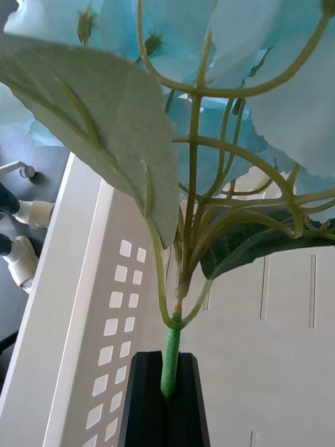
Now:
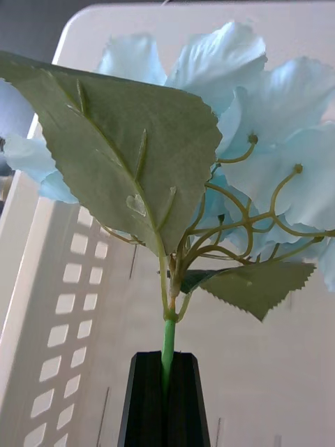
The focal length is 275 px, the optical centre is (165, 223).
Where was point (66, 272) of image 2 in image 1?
[112, 299]
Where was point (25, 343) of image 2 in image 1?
[82, 362]
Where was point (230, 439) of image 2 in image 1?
out of view
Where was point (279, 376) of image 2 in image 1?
[305, 392]
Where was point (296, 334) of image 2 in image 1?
[319, 353]
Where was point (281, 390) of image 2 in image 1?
[308, 405]
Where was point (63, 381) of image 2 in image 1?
[109, 397]
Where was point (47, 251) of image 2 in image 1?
[98, 282]
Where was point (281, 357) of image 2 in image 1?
[306, 374]
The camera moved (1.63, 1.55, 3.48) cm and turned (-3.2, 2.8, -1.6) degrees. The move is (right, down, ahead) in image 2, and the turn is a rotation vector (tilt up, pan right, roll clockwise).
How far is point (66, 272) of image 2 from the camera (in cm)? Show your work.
Same point in image 1: (112, 299)
Lens distortion: small
Without the rotation = (112, 299) rotated by (3.2, -2.8, 1.6) degrees = (97, 282)
Shift in x = 97 - 66 = 31 px
Pixels from centre = 97 - 165 = -68 px
Depth = (focal length × move right - pixels from centre × move ahead) / shift = (275 × 1.63 - (-68) × 3.48) / 31 = (448.25 - (-236.64)) / 31 = 684.89 / 31 = 22.1 cm
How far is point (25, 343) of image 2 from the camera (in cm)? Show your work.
Same point in image 1: (82, 362)
Lens distortion: small
Without the rotation = (82, 362) rotated by (3.2, -2.8, 1.6) degrees = (66, 343)
Shift in x = 66 - 25 = 41 px
Pixels from centre = 66 - 165 = -99 px
Depth = (focal length × move right - pixels from centre × move ahead) / shift = (275 × 1.63 - (-99) × 3.48) / 41 = (448.25 - (-344.52)) / 41 = 792.77 / 41 = 19.3 cm
